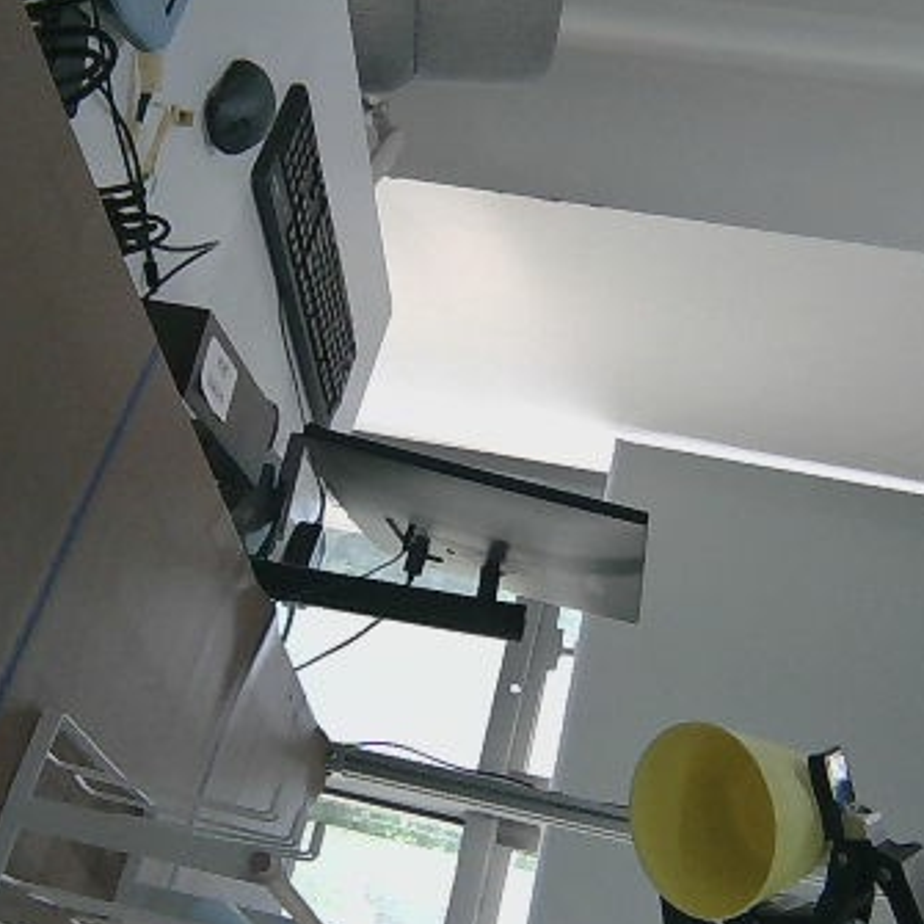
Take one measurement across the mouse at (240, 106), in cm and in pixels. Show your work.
Real span ≈ 8.5 cm
Endpoints: (219, 150), (258, 71)
Span in pixels = √((258 − 219)² + (150 − 71)²) = 88 px
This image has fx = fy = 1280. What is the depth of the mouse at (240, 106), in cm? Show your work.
Distance from the camera = focal length × real span ÷ span in pixels = 1280 × 8.5 ÷ 88 = 123.6 cm
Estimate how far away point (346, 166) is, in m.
1.57
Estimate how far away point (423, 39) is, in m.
2.22
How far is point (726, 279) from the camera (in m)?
2.49
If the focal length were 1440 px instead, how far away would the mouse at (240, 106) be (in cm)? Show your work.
Distance from the camera = focal length × real span ÷ span in pixels = 1440 × 8.5 ÷ 88 = 139.1 cm
